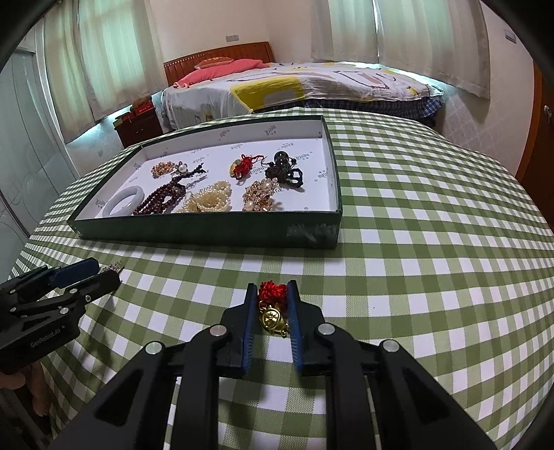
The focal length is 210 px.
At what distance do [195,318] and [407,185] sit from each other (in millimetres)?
232

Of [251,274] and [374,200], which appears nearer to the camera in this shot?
[251,274]

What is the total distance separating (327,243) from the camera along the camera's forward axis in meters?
0.144

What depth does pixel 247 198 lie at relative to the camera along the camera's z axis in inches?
7.33

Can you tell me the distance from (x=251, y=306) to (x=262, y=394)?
0.171ft

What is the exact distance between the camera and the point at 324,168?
0.220m

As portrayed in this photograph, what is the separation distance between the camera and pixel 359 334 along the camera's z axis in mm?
104

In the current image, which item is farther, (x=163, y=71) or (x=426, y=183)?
(x=163, y=71)

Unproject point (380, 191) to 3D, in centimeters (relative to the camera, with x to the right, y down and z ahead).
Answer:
(10.8, -4.5, 18.5)

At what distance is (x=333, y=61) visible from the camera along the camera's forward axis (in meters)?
1.364

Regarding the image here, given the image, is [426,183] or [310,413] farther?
[426,183]

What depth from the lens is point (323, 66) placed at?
1096 mm

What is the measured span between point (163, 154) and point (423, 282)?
0.414 m

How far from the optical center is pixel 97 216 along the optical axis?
0.783 feet

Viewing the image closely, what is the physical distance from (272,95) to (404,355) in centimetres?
62.6

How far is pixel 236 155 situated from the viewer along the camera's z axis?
0.273 metres

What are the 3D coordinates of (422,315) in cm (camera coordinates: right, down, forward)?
(9.6, 4.9, 10.1)

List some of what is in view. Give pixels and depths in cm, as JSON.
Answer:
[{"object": "red knot", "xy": [273, 307], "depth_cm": 11.2}, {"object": "bed", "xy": [311, 86], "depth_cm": 52.3}]
